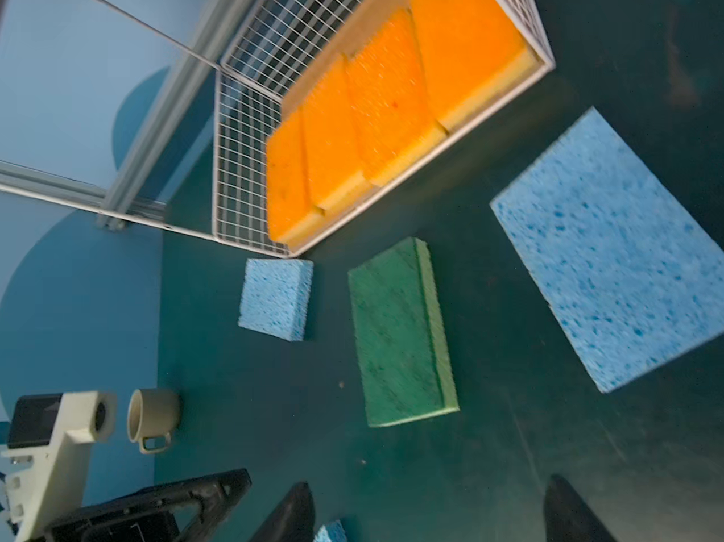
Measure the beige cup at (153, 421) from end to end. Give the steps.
Physical span ≈ 9.3 cm
Edge pixels: (153, 389), (153, 453)
Span in pixels = 453 − 389 = 64 px
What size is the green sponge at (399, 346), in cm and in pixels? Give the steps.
Physical span ≈ 11.7 cm
Edge pixels: (382, 253), (414, 419)
Span in pixels = √((414 − 382)² + (419 − 253)²) = 169 px
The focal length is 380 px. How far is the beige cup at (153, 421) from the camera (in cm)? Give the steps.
Depth = focal length × physical span ÷ span in pixels = 380 × 9.3 ÷ 64 = 55.2 cm
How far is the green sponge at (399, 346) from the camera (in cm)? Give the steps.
Depth = focal length × physical span ÷ span in pixels = 380 × 11.7 ÷ 169 = 26.3 cm
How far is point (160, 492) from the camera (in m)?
0.234
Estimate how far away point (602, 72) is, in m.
0.224
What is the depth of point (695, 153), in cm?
18.8
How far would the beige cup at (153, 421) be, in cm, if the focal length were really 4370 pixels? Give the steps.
Depth = focal length × physical span ÷ span in pixels = 4370 × 9.3 ÷ 64 = 635.0 cm
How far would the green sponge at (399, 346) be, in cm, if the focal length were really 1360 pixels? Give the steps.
Depth = focal length × physical span ÷ span in pixels = 1360 × 11.7 ÷ 169 = 94.2 cm
